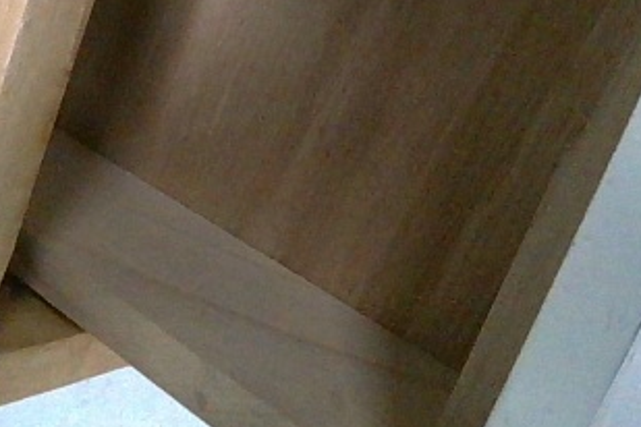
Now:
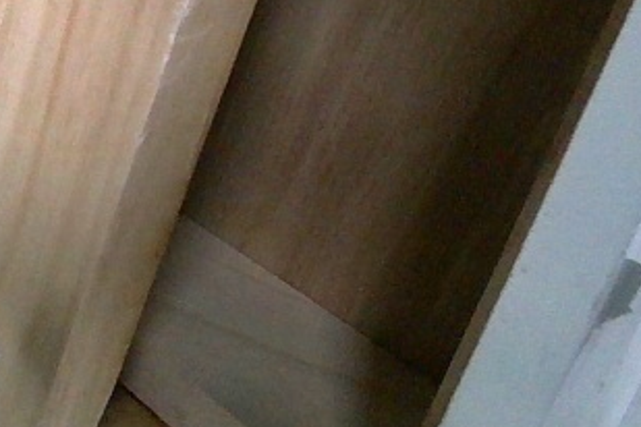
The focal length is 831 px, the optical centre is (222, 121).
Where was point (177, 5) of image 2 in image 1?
out of view
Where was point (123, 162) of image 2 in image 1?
[6, 48]
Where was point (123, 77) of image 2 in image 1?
out of view
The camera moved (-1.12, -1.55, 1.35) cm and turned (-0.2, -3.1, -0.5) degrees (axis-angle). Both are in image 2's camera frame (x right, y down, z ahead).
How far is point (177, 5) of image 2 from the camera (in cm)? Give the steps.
Same point in image 1: out of view, so can't triangulate
Depth ≈ 9.6 cm
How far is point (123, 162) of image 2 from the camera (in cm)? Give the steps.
Same point in image 1: (6, 48)
Lens distortion: small
Without the rotation = (6, 48) rotated by (0.2, 3.1, 0.5) degrees = (54, 44)
Parallax in y = 44 - 162 = -118 px
Pixels from centre = 44 - 121 = -77 px
Depth = (focal length · move down - pixels from centre · move ahead) / parallax = (831 · (-1.55) - (-77) · 1.35) / (-118) = (-1288.05 - (-103.95)) / (-118) = -1184.1 / (-118) = 10.0 cm
